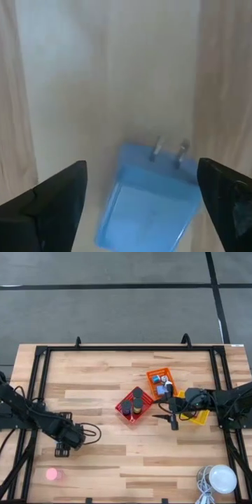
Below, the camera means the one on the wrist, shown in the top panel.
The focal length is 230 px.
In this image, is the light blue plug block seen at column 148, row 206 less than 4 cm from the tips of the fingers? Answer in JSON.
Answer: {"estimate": true}
